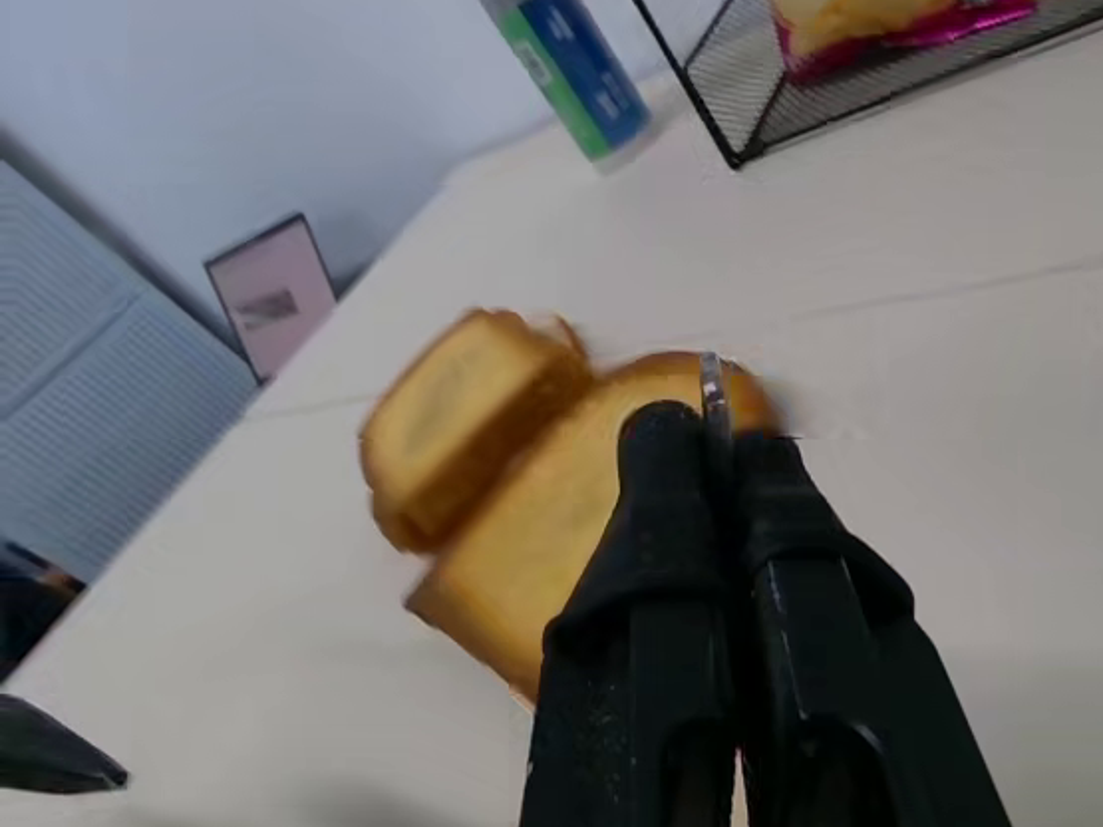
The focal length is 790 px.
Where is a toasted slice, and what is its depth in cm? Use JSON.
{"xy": [509, 571], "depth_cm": 27.4}
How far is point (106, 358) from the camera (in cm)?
132.0
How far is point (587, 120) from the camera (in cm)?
54.9
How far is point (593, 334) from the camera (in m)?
0.41
